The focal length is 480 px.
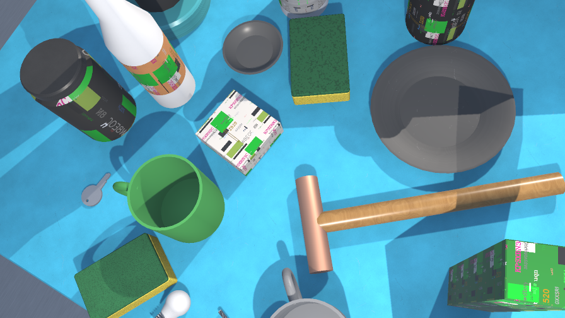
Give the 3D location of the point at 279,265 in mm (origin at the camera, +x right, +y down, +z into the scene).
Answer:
(-4, 125, 556)

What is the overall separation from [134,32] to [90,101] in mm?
106

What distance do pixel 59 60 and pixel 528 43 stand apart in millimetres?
559

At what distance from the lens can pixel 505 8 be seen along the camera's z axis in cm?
61.7

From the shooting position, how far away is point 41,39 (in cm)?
71.1

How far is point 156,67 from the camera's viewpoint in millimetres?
548

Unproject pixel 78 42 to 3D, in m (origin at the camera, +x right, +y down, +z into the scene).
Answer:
(-0.300, -0.171, 0.699)

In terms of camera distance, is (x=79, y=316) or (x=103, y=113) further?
(x=79, y=316)

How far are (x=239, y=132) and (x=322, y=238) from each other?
163 millimetres

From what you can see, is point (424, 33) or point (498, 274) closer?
point (498, 274)

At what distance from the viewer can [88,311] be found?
0.536m

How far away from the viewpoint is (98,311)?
1.754 feet

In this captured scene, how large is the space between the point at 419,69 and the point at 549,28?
172 mm

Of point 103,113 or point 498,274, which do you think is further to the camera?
point 103,113

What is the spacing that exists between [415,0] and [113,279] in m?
0.475

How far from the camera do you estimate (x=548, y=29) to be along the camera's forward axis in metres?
0.599

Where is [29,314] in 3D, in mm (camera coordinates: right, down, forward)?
(-777, 477, 1460)

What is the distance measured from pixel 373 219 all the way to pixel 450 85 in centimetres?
19.9

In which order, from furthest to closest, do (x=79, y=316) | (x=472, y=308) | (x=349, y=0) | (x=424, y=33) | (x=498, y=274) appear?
(x=79, y=316) → (x=349, y=0) → (x=424, y=33) → (x=472, y=308) → (x=498, y=274)

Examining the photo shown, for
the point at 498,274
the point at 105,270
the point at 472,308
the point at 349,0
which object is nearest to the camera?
the point at 498,274

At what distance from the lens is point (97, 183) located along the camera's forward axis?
24.56 inches

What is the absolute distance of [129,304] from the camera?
540 mm

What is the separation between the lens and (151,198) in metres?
0.567
